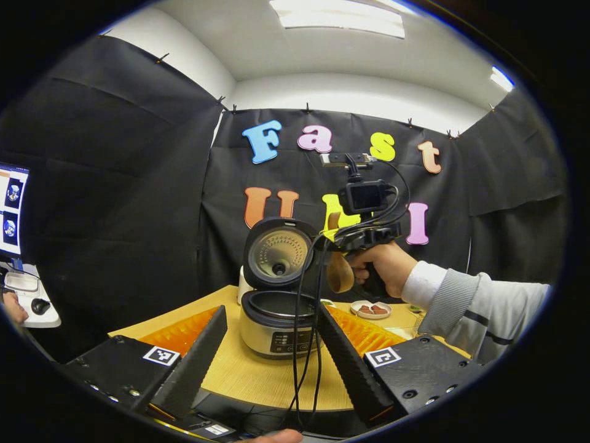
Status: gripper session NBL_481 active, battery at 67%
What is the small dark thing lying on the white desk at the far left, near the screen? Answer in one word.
Mouse
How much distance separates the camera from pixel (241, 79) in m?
Approximately 1.684 m.
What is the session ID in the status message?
The session ID is NBL_481.
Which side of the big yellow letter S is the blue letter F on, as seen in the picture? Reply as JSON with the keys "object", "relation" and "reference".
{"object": "blue letter F", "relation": "left of", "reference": "yellow letter S"}
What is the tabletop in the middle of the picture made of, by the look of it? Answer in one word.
Wood
